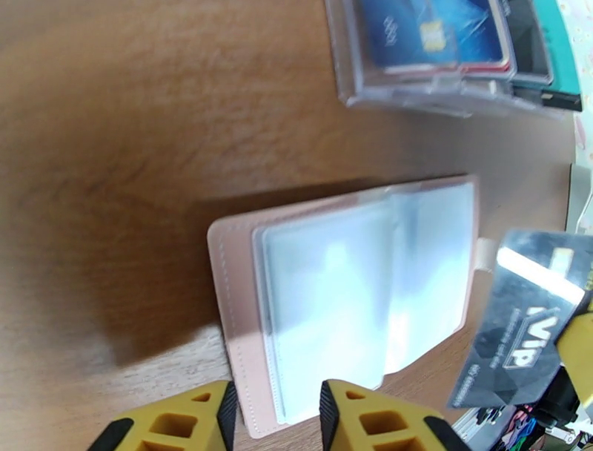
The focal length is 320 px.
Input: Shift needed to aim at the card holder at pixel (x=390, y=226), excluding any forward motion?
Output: Right by 4.4 centimetres / up by 2.6 centimetres
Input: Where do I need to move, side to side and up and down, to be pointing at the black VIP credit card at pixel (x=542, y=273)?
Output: Right by 9.9 centimetres / up by 3.0 centimetres
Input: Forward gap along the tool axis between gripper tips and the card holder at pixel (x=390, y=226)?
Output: Roughly 6.0 centimetres
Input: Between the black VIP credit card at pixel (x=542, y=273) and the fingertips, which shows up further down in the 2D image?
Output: The fingertips
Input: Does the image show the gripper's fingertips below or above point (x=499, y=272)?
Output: Below
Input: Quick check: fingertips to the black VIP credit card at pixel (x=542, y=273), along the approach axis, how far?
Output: Roughly 1.3 centimetres
